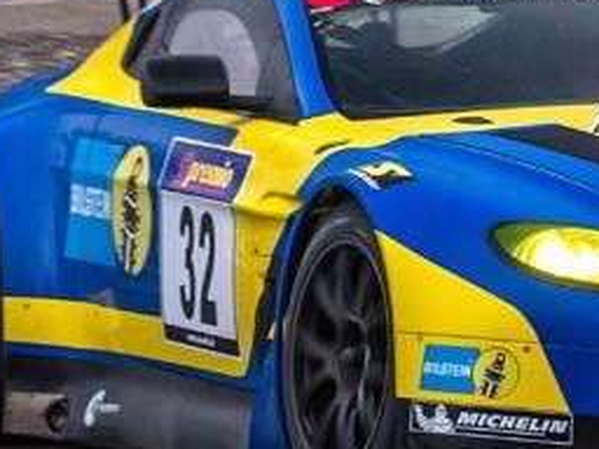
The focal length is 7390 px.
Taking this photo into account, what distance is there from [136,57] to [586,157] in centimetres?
411

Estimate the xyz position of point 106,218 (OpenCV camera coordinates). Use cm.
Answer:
(-47, -1, 1782)

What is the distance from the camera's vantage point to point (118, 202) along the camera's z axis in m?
17.7

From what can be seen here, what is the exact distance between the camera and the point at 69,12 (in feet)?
115

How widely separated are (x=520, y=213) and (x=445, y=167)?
54 cm

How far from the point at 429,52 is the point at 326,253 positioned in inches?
68.9

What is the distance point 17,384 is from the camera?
18.6 meters

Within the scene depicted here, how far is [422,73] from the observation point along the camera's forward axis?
665 inches

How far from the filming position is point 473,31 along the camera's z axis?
17.1 m

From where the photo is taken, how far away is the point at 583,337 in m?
14.1

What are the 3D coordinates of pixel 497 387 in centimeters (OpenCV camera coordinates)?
(38, 31, 1416)

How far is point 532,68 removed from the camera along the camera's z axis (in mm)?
16851

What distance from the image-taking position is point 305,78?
662 inches

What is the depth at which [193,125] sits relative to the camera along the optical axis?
1730cm

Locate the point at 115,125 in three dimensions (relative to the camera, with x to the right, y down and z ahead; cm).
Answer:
(-45, -24, 1809)

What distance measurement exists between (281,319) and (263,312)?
1.04 feet

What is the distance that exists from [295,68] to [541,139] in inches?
63.1
